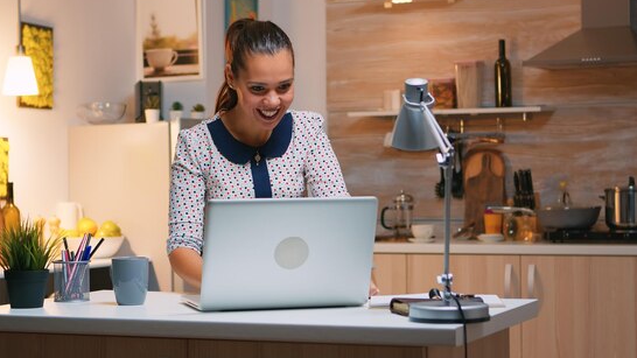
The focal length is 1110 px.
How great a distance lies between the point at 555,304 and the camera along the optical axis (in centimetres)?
484

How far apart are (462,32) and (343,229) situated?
3.40m

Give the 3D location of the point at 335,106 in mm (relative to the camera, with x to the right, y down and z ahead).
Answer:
(89, -380, 5802)

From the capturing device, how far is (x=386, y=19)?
5.71 metres

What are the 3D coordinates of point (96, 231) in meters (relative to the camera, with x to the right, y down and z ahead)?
(-1.02, 0.24, 5.07)

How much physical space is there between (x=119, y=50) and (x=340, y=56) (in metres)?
1.14

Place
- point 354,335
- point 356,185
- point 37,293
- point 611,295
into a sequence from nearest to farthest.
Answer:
point 354,335 < point 37,293 < point 611,295 < point 356,185

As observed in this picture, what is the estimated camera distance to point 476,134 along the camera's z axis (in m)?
5.53

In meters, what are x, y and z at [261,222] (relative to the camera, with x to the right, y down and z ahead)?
(-0.12, 0.09, 2.27)

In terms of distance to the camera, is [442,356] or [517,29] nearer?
[442,356]

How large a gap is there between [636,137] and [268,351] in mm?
3502

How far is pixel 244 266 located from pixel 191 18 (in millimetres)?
3361

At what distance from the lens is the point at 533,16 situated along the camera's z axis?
543cm

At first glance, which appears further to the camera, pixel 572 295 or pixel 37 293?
pixel 572 295

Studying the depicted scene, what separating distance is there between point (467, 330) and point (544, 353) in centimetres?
287

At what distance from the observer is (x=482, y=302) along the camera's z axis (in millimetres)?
2228

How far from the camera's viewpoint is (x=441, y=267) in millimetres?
5022

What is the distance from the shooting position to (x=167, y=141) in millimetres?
5124

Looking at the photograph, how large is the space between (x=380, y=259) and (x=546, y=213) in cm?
78

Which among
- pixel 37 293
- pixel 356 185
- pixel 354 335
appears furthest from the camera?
pixel 356 185

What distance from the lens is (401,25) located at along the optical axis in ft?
18.6

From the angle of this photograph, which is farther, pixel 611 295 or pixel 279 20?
pixel 279 20

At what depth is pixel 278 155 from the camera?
2966 millimetres
